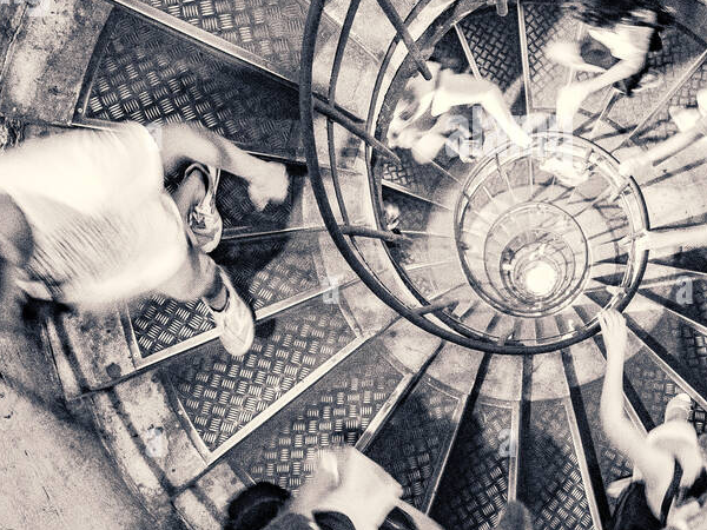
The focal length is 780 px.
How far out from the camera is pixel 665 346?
14.5 ft

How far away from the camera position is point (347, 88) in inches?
190

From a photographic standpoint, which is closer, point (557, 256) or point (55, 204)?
point (55, 204)

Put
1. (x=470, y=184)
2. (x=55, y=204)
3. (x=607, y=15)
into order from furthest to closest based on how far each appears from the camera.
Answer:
(x=470, y=184)
(x=607, y=15)
(x=55, y=204)

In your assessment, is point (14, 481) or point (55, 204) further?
point (14, 481)

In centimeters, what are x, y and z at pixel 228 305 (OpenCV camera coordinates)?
(-66, 21, 458)

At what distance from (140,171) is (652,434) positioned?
2835 mm

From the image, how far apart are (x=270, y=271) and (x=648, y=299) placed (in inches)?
89.9

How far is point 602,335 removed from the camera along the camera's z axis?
15.3ft

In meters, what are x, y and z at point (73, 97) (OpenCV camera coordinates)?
(-1.61, -1.01, 4.95)

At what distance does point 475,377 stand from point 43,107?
3.06 metres

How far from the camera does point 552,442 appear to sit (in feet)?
15.4

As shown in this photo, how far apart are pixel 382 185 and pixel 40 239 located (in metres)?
2.16

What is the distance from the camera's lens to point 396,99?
15.7 feet

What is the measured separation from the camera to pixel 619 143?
4.78m

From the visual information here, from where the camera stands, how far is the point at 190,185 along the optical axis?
14.4 feet

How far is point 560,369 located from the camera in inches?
192

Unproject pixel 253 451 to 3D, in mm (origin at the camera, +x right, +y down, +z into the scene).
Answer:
(-534, 1067, 4842)

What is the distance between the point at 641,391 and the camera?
4.47 m

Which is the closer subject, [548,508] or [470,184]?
[548,508]

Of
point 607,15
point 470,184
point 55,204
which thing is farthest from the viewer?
point 470,184

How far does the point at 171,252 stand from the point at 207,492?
1.63m

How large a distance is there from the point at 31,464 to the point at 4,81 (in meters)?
2.22
